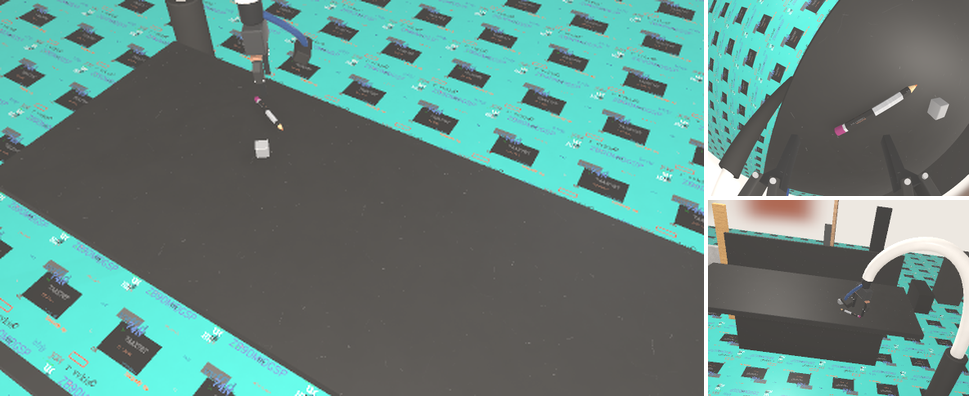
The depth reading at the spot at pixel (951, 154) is 30.4 cm.
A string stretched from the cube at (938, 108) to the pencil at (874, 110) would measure 10.0 cm.
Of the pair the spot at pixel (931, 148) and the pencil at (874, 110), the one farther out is the spot at pixel (931, 148).
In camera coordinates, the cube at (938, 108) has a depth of 11.6 cm.
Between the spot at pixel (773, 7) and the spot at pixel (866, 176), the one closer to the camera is the spot at pixel (866, 176).
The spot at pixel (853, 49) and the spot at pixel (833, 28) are 2.7 cm apart.
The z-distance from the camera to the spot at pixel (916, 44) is 9.7 cm.
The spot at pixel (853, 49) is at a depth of 9.8 cm.
